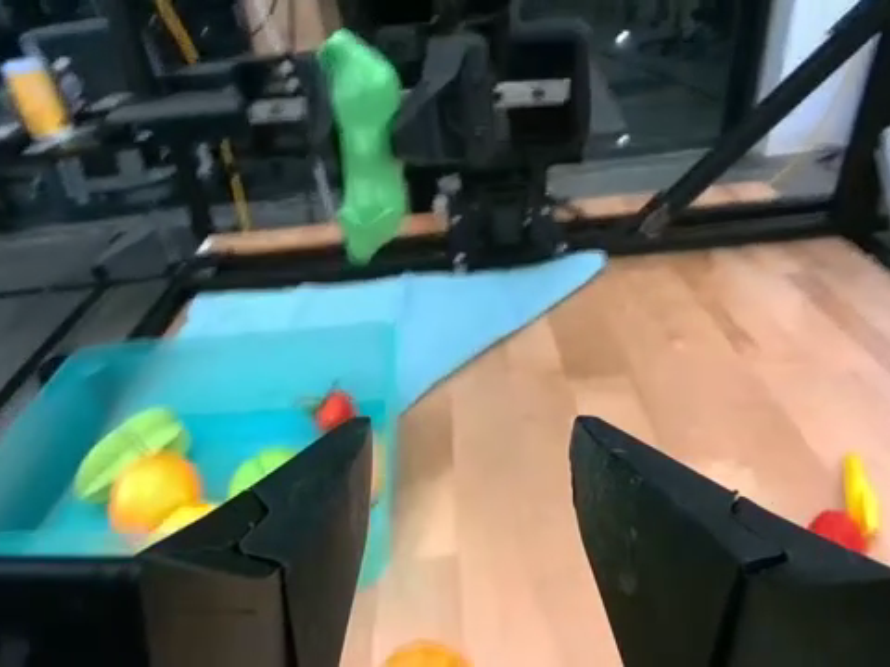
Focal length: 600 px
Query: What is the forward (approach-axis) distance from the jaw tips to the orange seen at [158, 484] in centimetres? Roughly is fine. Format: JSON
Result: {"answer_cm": 21}
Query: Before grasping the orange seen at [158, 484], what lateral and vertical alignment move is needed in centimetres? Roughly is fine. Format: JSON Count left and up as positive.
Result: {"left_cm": 17, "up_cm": -15}
